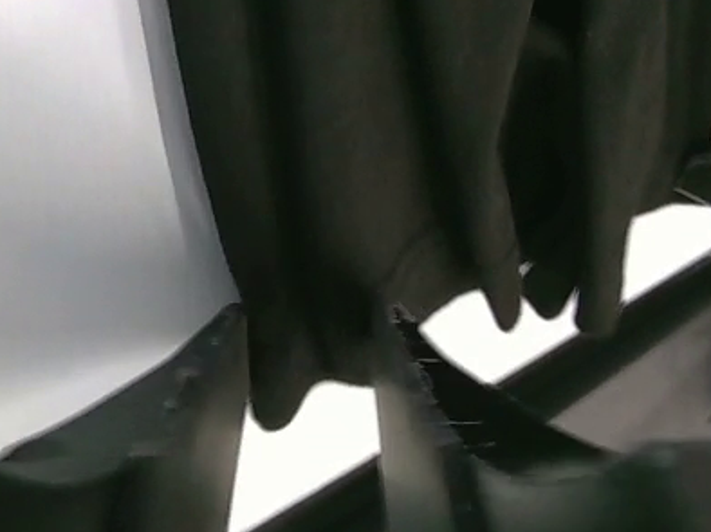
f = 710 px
1. Tell me the distance between the camera and pixel (193, 172).
5.3 in
2. how far away is pixel (488, 40) from the camera in this shot
6.0 in
3. So is pixel (612, 22) further from the camera than 5 in, would you say? Return a boolean.
true
4. From pixel (199, 256), how far is pixel (412, 417)?
2.8 in
